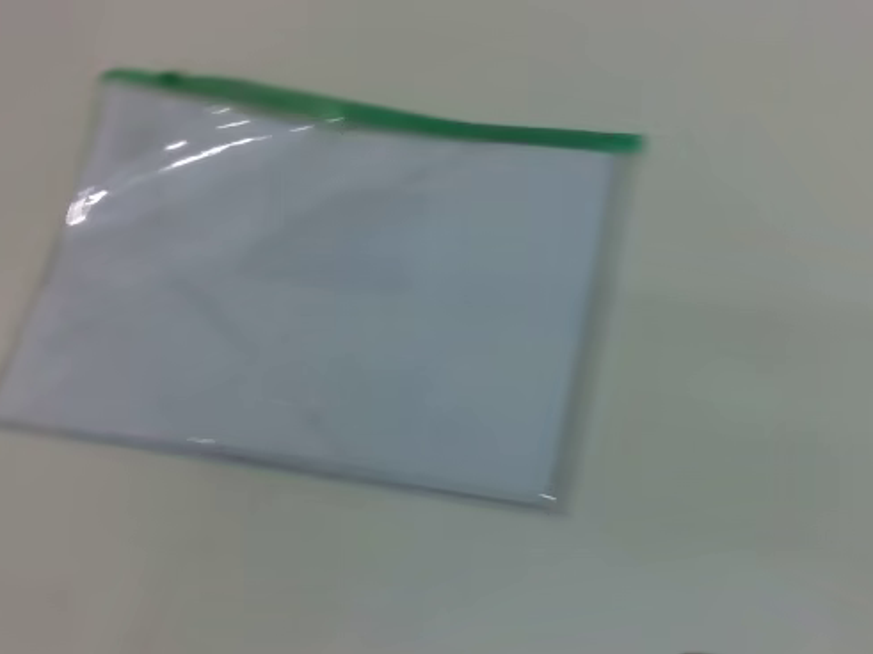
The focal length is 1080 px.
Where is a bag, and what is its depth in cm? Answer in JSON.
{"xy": [331, 287], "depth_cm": 59.3}
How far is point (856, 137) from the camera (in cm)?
59.9
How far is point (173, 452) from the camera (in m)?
0.56
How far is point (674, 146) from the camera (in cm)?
61.0
